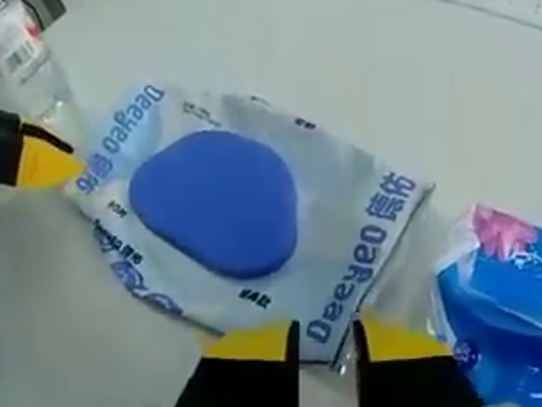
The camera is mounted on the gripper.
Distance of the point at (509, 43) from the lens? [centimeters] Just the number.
22.1

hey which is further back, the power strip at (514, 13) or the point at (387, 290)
power strip at (514, 13)

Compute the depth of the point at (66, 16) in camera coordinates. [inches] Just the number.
18.6

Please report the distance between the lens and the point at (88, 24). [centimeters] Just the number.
41.9

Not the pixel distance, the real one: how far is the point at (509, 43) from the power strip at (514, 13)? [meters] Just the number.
0.051

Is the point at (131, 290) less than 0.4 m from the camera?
Yes

